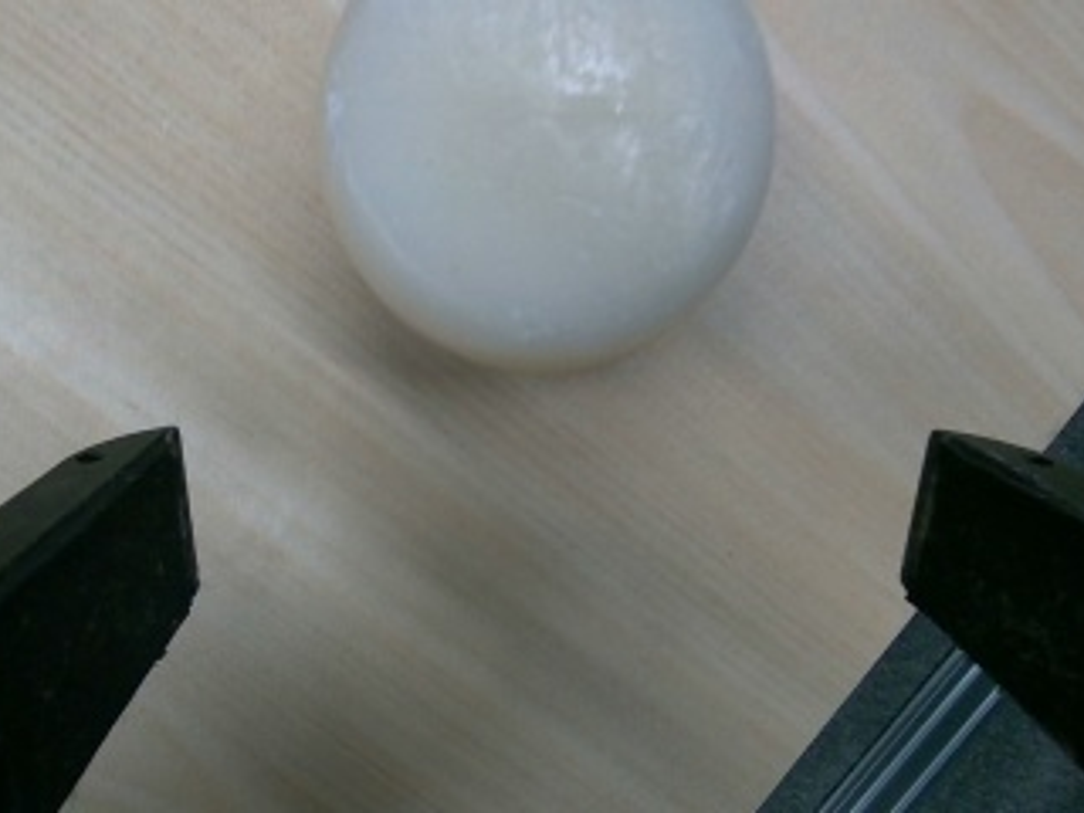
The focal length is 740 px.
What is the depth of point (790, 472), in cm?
14.3
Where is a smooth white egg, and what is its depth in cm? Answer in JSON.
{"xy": [550, 127], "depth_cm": 9.2}
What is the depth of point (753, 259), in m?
0.138
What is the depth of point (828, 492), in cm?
14.4
